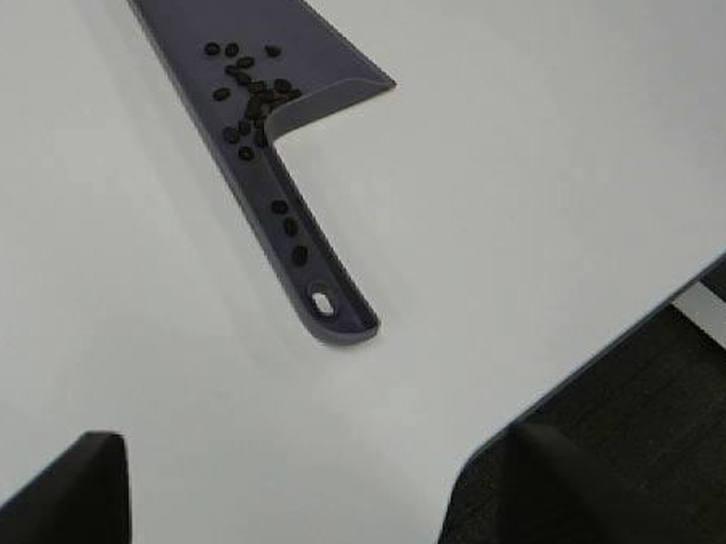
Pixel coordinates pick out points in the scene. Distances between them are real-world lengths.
The straight-line distance between point x=153, y=148 and point x=313, y=456 is 20.1 cm.
Depth comparison of point x=628, y=239 and point x=432, y=50: the farther is point x=432, y=50.
The camera sees point x=527, y=16 at a depth of 47.8 cm.
From where the picture was taken, point x=313, y=456 is about 33.6 cm away.
